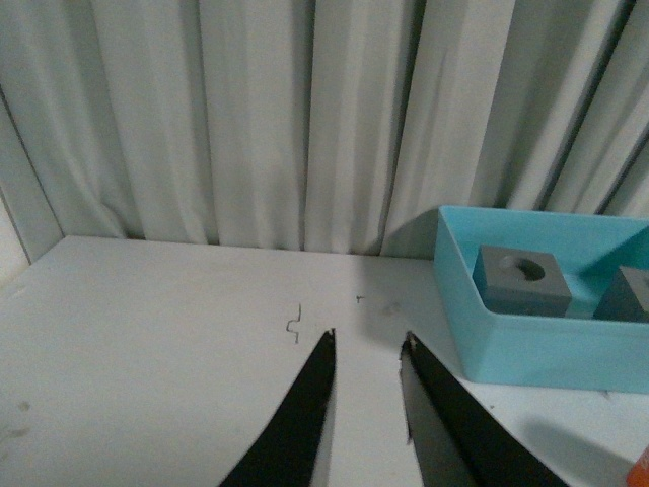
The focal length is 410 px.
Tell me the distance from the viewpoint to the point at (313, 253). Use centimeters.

65.2

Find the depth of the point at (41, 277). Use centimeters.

57.3

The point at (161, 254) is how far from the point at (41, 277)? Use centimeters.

16.5

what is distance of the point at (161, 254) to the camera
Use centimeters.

63.3

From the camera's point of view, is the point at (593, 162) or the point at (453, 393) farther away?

point at (593, 162)

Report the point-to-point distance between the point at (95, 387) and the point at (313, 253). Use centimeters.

34.9

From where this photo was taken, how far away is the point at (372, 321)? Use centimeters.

52.2

